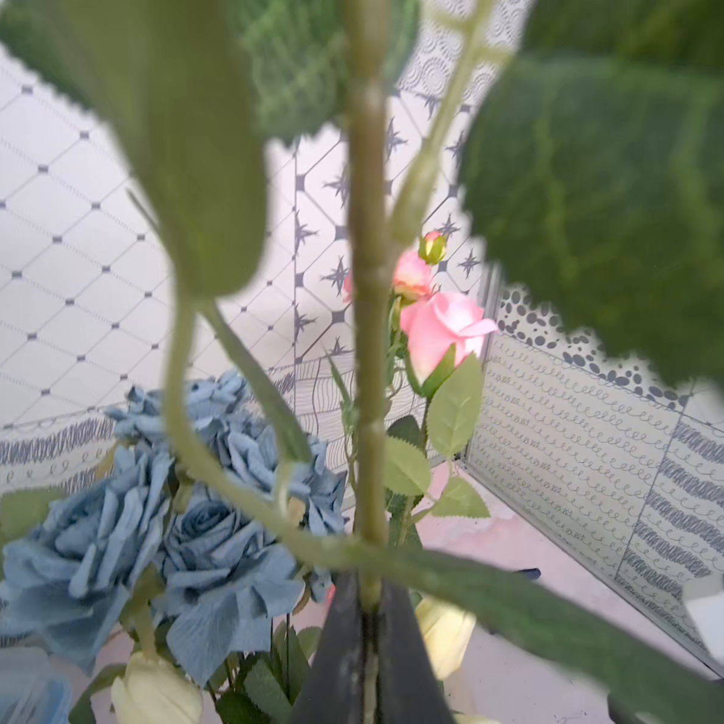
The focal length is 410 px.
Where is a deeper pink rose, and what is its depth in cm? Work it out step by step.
Position in the image: (445, 320)
Edges: (407, 345), (483, 313)
Size in pixels = √((483 − 407)² + (345 − 313)²) = 82 px
Real size ≈ 4.6 cm
Distance from the camera = focal length × real size ÷ size in pixels = 410 × 4.6 ÷ 82 = 23.0 cm
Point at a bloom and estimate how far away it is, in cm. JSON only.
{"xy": [155, 697], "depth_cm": 18.8}
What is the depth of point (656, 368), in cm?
5.7
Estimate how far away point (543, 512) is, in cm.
77.3
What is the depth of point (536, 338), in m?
0.722
